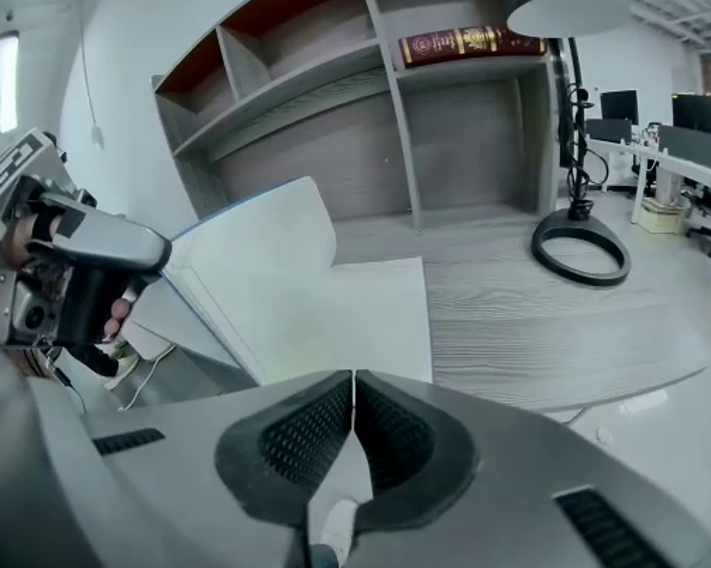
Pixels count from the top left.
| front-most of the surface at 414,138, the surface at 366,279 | the surface at 366,279 |
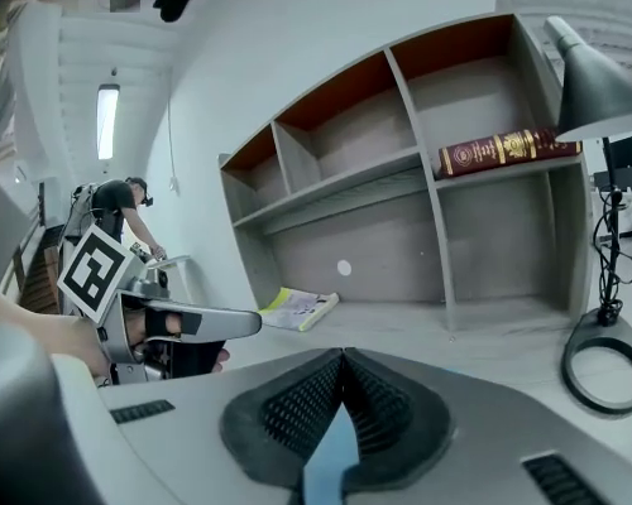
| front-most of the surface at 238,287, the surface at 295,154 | the surface at 295,154 |
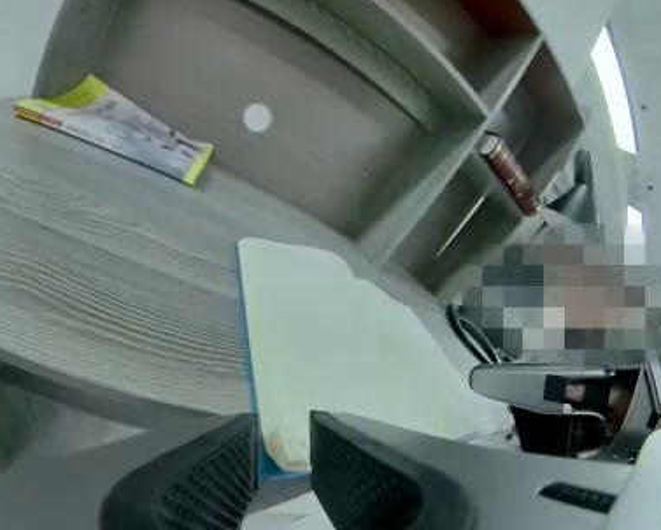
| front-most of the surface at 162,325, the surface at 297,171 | the surface at 162,325 |
